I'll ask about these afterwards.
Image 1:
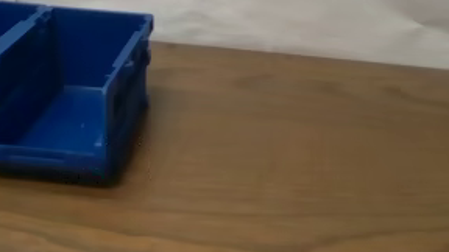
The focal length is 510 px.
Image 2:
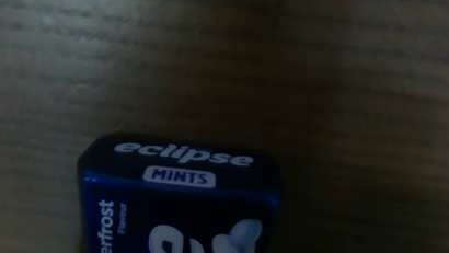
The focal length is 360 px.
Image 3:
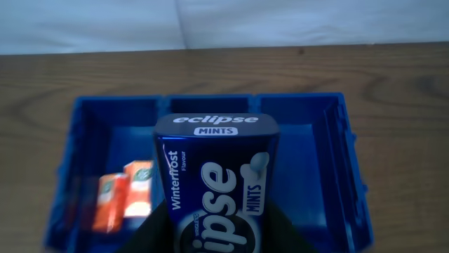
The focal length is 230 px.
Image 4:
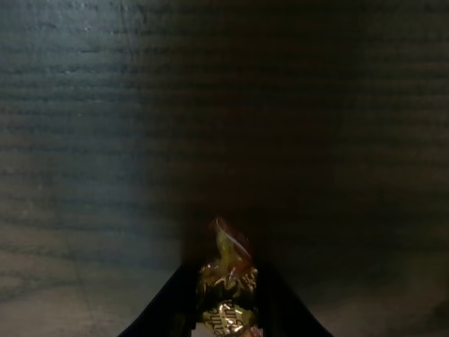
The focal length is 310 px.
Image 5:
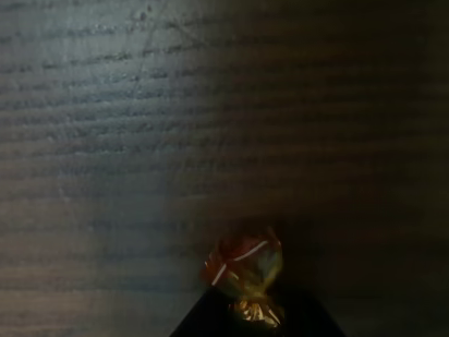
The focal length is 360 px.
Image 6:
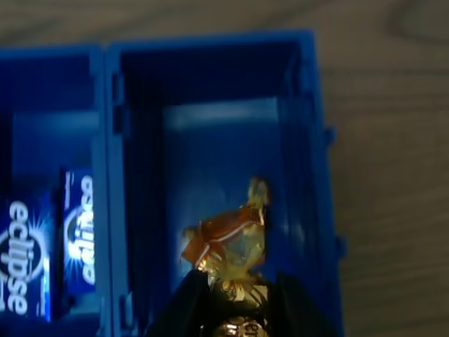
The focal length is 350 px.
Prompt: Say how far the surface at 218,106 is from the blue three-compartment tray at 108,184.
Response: 10.8 cm.

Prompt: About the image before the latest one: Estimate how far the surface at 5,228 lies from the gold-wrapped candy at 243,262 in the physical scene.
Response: 6.1 cm.

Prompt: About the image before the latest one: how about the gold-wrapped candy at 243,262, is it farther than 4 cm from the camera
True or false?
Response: True.

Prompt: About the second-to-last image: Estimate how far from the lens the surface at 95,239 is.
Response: 9.3 cm.

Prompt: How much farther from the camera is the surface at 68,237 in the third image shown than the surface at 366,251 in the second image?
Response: 12.8 cm.

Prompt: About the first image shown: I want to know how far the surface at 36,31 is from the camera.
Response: 42.4 cm.

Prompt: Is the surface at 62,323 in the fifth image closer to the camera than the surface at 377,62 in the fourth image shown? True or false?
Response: False.

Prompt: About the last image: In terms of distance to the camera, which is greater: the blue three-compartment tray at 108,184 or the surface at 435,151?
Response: The surface at 435,151.

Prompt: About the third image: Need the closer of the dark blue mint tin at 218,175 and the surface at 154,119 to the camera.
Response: The dark blue mint tin at 218,175.

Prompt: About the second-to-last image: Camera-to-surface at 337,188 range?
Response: 8.2 cm.

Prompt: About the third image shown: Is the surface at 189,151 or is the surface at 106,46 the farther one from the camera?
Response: The surface at 106,46.

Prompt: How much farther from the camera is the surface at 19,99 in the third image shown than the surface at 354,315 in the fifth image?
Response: 25.7 cm.

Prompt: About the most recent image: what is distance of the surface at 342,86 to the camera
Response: 24.6 cm.

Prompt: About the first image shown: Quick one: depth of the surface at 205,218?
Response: 36.1 cm.

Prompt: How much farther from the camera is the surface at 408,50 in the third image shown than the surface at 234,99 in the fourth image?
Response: 30.1 cm.

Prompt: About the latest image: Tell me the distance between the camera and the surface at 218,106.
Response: 24.2 cm.

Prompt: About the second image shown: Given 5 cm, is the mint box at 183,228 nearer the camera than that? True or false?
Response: False.

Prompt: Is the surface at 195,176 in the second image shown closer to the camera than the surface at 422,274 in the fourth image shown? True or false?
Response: True.

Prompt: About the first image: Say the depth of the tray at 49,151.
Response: 35.9 cm.

